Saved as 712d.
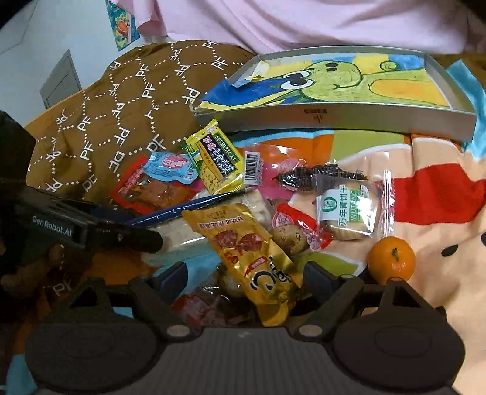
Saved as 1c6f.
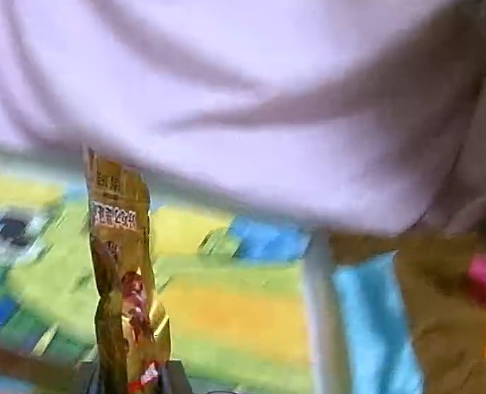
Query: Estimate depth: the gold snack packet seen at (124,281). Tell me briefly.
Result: I'd say 5.1 inches.
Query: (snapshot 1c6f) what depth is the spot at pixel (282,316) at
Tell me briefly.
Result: Close to 14.9 inches.
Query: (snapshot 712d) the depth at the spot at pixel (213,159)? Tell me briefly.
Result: Looks like 9.8 inches.
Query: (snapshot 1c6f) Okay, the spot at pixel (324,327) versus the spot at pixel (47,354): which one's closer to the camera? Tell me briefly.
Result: Closer: the spot at pixel (47,354)
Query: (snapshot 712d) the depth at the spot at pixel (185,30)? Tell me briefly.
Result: Approximately 16.9 inches.
